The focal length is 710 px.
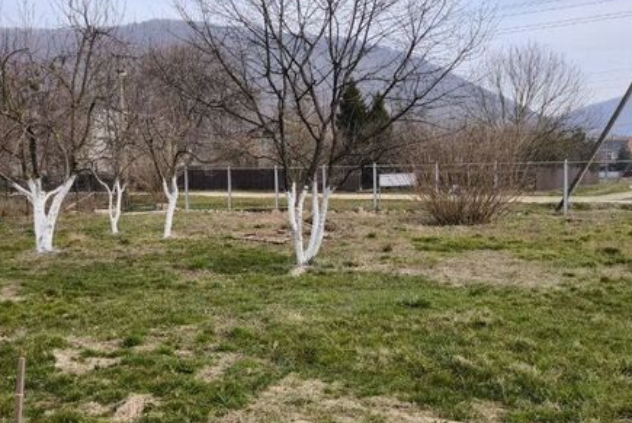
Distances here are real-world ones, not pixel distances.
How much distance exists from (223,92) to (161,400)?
6.76 meters

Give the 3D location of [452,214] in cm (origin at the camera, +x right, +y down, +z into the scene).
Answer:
(305, 7, 1609)

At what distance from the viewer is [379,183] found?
25.6 metres

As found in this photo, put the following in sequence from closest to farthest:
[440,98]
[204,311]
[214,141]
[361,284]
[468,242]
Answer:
[204,311] → [361,284] → [440,98] → [468,242] → [214,141]

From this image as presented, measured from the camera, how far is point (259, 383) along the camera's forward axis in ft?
15.6

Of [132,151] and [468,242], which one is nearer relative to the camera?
[468,242]

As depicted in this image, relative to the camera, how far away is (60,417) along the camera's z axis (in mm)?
4084

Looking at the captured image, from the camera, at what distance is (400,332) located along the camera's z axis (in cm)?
596

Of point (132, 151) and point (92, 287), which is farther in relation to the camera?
point (132, 151)

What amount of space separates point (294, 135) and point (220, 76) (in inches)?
145

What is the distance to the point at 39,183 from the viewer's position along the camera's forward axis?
12.1 metres

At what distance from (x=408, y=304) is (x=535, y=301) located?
4.18 ft

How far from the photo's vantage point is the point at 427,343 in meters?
5.58

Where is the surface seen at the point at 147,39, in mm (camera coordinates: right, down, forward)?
(-3720, -3783, 15558)

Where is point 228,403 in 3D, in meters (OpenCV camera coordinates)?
(-0.53, 1.18, 4.32)

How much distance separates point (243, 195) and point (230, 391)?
30765 millimetres

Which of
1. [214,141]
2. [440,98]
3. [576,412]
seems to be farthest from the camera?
[214,141]

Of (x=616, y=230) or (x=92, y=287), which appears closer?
(x=92, y=287)

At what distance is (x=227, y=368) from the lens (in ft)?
16.6

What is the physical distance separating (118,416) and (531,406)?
2.42m

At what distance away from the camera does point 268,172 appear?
38.4 m

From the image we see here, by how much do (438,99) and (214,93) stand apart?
134 inches

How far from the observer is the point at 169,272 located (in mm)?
9780
